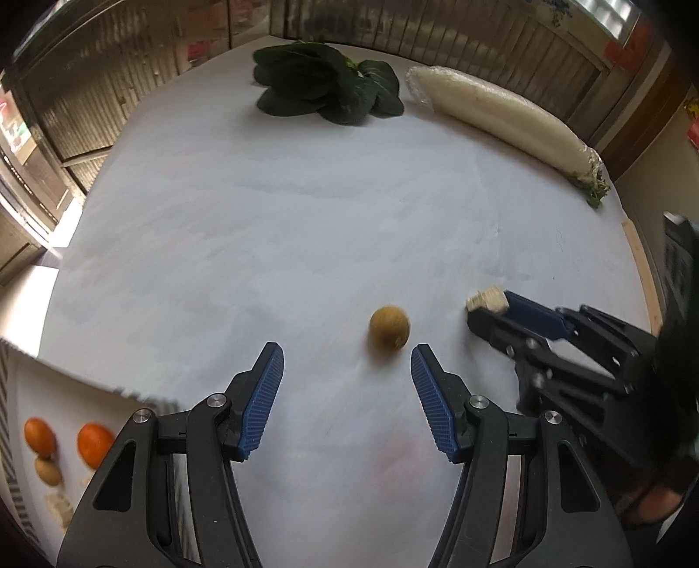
[request] From this vantage point, how far off is the small round brown fruit?
A) 1116 millimeters B) 556 millimeters C) 138 millimeters D) 277 millimeters
[reply] C
[request] What's the depth of the striped-rim tray in this frame?
A) 92 millimeters B) 46 millimeters
[reply] A
[request] The small round brown fruit: how wide?
[reply] 22 millimeters
[request] How far from the small round brown fruit located at (x=389, y=328) is the striped-rim tray located at (x=131, y=396)?
A) 275 millimeters B) 544 millimeters C) 139 millimeters D) 1076 millimeters
[reply] C
[request] What's the as-the-crow-flies distance from the chunk located at (x=486, y=301) to the long white radish located at (x=503, y=118)?
A) 70 millimeters B) 240 millimeters C) 38 millimeters D) 130 millimeters
[reply] B
[request] Which is the closer of the two, the chunk or the long white radish?
A) the long white radish B) the chunk
[reply] B
